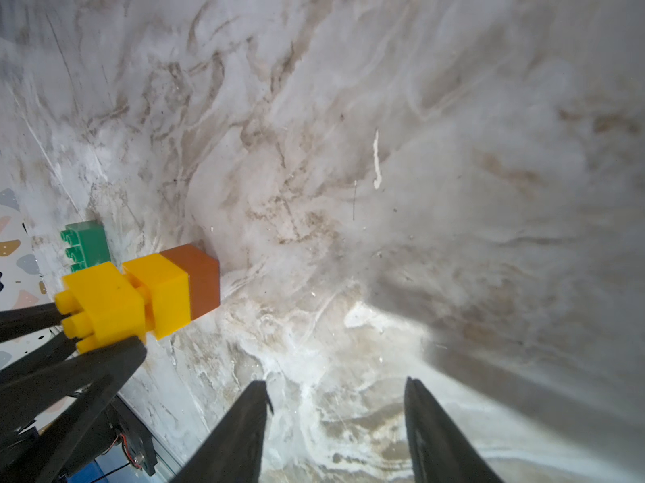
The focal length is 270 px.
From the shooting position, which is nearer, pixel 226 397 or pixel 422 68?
pixel 422 68

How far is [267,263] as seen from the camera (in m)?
0.14

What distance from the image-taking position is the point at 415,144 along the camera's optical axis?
0.283 feet

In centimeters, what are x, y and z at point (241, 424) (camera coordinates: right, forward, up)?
(-2.1, 7.4, -4.6)

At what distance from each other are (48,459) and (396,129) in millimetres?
185

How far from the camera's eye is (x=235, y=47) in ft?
0.39

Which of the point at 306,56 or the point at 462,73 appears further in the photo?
the point at 306,56

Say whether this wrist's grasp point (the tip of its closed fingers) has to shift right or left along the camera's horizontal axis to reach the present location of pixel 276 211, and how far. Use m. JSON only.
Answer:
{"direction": "left", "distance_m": 0.027}

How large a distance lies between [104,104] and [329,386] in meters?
0.24

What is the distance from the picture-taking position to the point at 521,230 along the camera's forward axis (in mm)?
75

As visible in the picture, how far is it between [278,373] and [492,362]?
0.12m

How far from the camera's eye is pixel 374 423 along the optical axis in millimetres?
127

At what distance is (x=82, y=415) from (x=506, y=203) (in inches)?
7.39

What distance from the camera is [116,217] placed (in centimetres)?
24.2

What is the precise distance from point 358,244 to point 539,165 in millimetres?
62

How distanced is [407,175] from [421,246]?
0.02 m

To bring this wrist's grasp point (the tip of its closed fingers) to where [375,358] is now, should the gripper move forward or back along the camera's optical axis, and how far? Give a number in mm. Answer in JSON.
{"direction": "forward", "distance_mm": 22}

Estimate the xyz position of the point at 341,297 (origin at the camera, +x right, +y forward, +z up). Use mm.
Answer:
(9, 120, -23)

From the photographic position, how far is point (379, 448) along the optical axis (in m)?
0.13

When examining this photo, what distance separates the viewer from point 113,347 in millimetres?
128

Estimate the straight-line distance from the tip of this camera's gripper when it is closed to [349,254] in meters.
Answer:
0.05

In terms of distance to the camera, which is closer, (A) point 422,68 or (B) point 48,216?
(A) point 422,68

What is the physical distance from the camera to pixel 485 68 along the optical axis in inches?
2.79

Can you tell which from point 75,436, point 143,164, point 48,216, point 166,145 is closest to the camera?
point 75,436

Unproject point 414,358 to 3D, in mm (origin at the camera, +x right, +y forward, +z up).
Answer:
(37, 106, -43)

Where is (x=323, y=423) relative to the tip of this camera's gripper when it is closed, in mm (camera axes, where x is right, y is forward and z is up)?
(-5, 54, -43)

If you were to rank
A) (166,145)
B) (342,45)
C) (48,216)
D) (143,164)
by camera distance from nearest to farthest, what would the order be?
(342,45) < (166,145) < (143,164) < (48,216)
